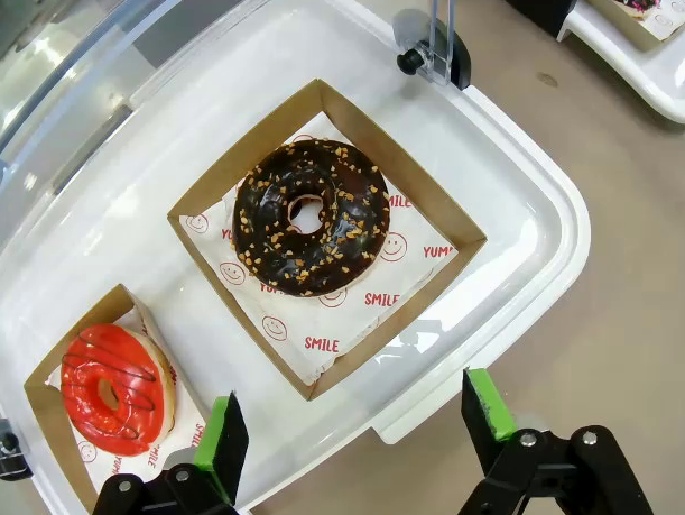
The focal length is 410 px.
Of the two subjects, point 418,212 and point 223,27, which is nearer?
point 418,212

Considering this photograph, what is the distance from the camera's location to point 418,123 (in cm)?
24.8

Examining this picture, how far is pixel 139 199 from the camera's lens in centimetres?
27.8

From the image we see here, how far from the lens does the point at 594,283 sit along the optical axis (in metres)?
0.23

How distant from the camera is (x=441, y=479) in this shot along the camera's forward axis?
0.729 ft

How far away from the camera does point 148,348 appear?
230 mm

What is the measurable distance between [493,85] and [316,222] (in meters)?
0.16

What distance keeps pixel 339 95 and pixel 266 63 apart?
8.6cm

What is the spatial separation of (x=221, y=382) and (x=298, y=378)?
2.57 inches

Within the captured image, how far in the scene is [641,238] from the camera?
0.23 m

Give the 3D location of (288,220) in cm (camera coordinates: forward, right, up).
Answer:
(23.2, -3.1, 2.1)

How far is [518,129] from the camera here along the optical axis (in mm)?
221

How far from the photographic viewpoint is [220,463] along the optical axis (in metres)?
0.11

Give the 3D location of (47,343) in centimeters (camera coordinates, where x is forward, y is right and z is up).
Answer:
(27.6, -25.1, -7.3)

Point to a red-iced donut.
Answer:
(113, 388)

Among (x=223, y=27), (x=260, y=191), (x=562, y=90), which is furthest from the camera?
(x=223, y=27)

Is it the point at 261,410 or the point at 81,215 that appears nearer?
the point at 261,410

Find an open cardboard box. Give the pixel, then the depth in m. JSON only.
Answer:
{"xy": [445, 250], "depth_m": 0.235}

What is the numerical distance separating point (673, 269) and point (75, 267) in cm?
45.3
